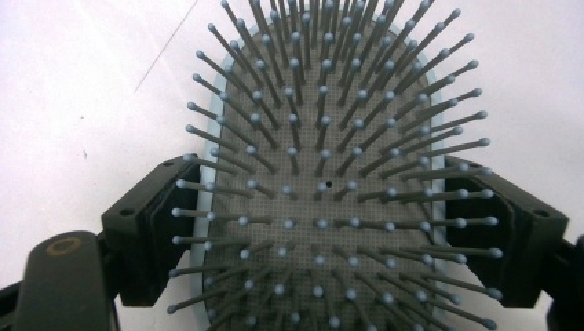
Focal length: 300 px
The spot at <299, 257> appears at a camera distance of 0.076 m.
The straight-line distance between the spot at <110, 127> and the spot at <299, 257> is 0.082 m.
In camera coordinates, the spot at <371, 178> has a depth of 0.081 m.
